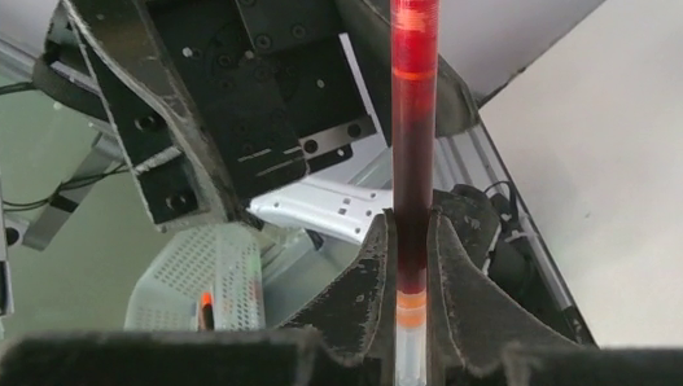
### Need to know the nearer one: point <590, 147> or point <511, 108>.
point <590, 147>

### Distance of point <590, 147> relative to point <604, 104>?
5.0cm

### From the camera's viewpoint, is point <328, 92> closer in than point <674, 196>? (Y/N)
Y

